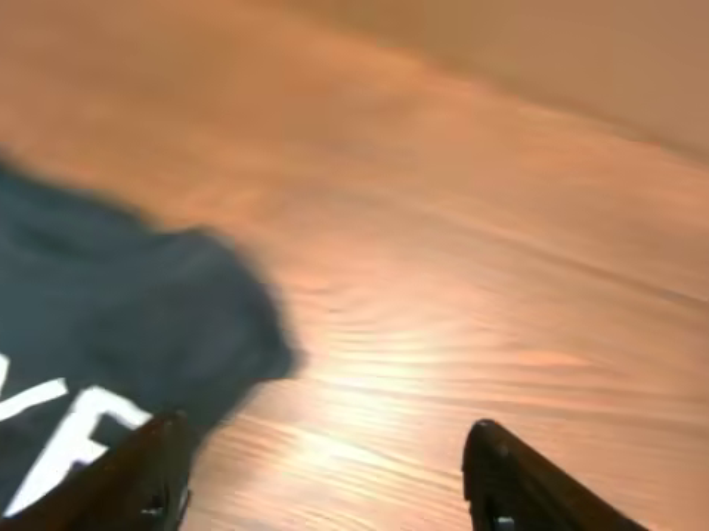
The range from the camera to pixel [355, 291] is 0.41 m.
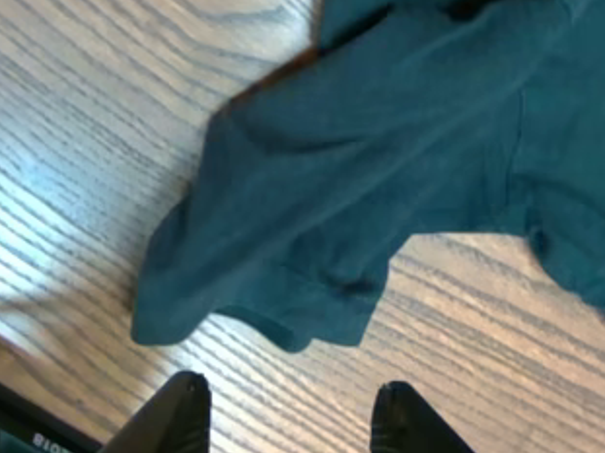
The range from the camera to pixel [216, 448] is 0.31 m.
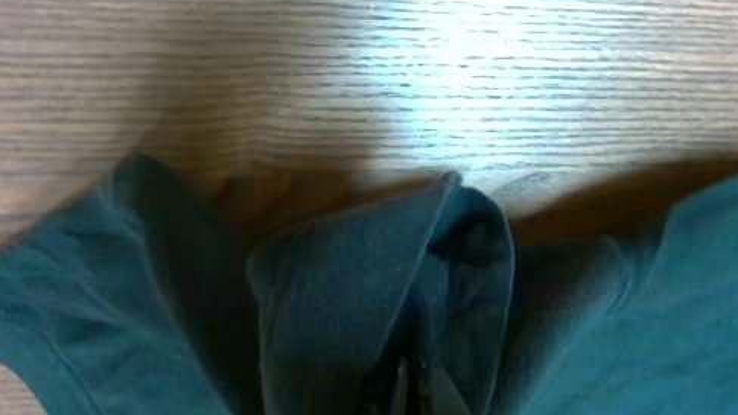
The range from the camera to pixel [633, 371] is 0.25 m.
